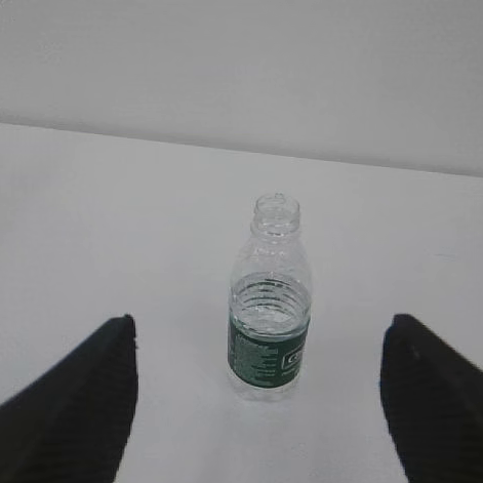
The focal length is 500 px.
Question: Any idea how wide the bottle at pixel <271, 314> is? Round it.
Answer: 0.06 m

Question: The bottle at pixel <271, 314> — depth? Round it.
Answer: 0.36 m

